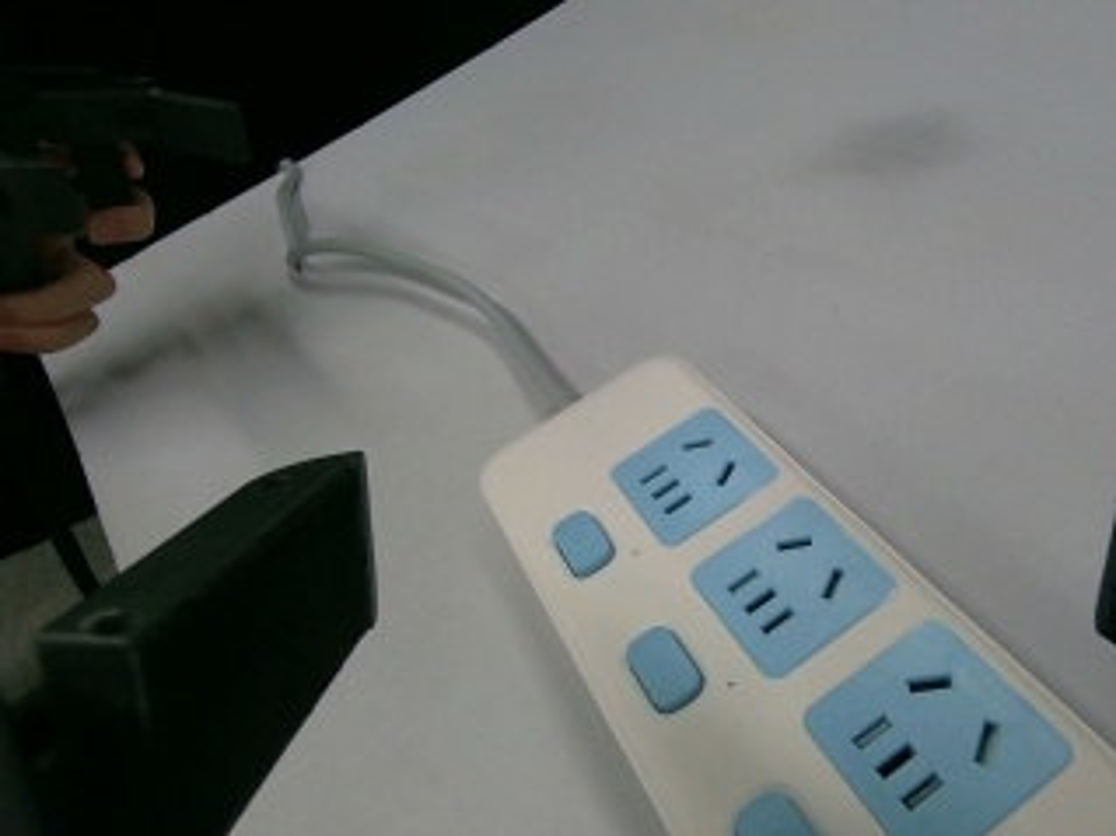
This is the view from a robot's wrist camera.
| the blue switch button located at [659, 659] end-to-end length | 0.018m |
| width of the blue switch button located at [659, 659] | 0.012m |
